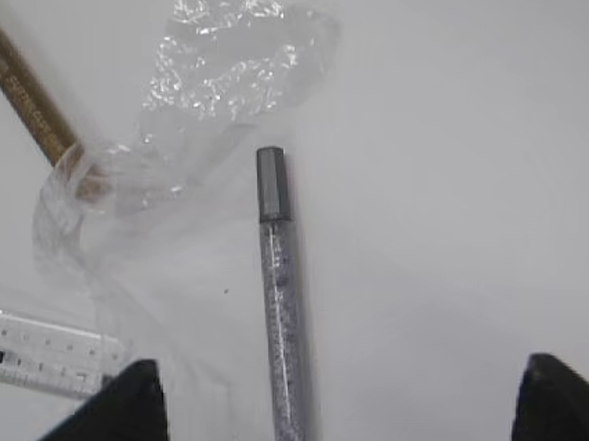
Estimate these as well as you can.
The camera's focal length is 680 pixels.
Do I correct left or right to get aligned with the crumpled plastic sheet at (195, 94)?
Left.
Do I correct left or right to get aligned with the silver glue pen at (281, 308)?
Left.
Do I correct left or right to get aligned with the gold glue pen at (15, 73)?
Left.
Along the gripper's forward direction, how far do the fingertips have left to the crumpled plastic sheet at (195, 94)?
21.1 cm.
Is the silver glue pen at (281, 308) still farther away than 34 cm along the line the tool tip is pointing?
Nope.
